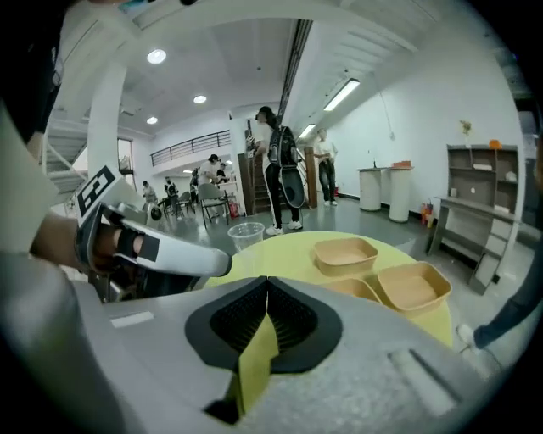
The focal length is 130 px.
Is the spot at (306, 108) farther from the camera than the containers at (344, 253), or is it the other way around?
The spot at (306, 108)
